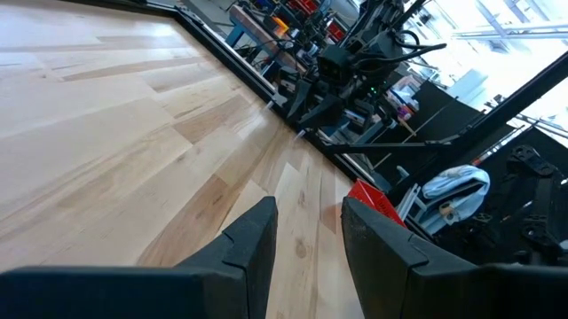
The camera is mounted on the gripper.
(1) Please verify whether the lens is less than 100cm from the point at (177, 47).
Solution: Yes
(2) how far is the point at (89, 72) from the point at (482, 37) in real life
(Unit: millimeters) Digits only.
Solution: 5730
